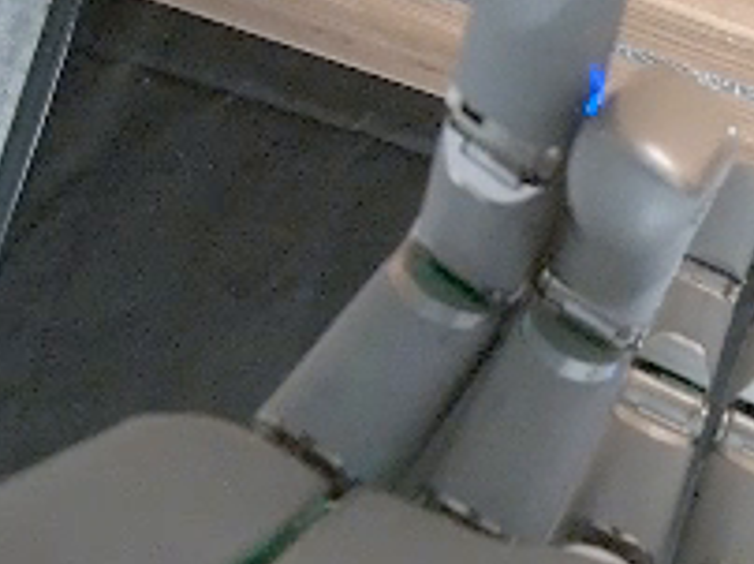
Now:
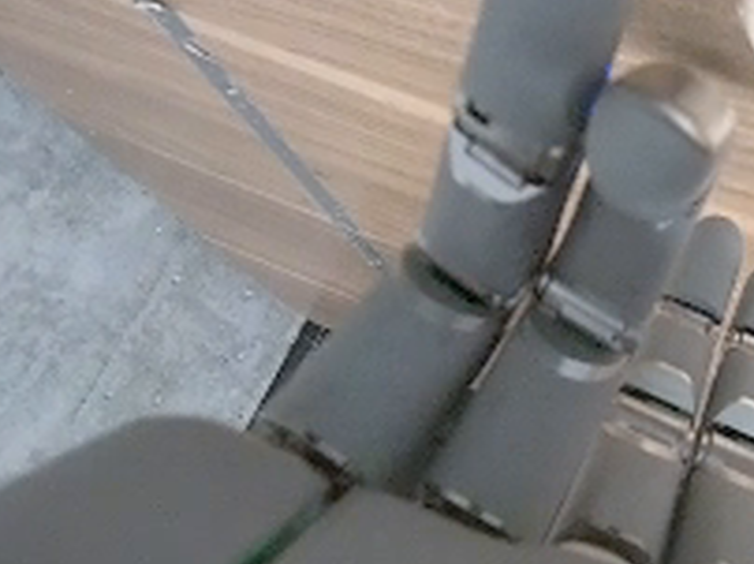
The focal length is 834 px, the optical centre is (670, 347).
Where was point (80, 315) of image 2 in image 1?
out of view
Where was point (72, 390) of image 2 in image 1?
out of view
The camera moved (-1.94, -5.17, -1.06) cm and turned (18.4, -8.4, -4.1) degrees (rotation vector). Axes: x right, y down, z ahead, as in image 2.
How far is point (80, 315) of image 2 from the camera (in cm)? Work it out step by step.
In image 1: out of view, so can't triangulate
Depth by eye ~ 60.9 cm
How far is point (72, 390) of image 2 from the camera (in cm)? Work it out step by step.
In image 1: out of view, so can't triangulate
Depth by eye ~ 62.6 cm
